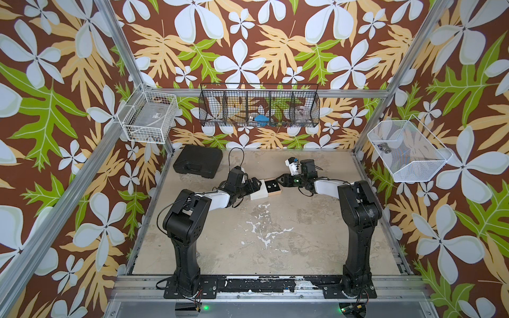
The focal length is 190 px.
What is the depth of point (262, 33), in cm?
76.4
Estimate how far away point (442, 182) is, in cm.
69.1
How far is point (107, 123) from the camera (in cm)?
72.8
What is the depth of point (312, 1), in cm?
69.0
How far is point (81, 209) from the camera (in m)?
0.611
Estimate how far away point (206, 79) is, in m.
0.909
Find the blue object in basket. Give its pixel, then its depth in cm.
(262, 119), 95.8 cm
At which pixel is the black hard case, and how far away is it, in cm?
(204, 161), 116.4 cm
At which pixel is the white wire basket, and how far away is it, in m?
(148, 116), 0.862 m
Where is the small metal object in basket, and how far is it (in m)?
(384, 146), 0.871 m
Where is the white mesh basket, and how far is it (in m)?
(409, 152), 0.833 m
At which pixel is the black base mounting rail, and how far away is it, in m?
(332, 286), 0.757 m
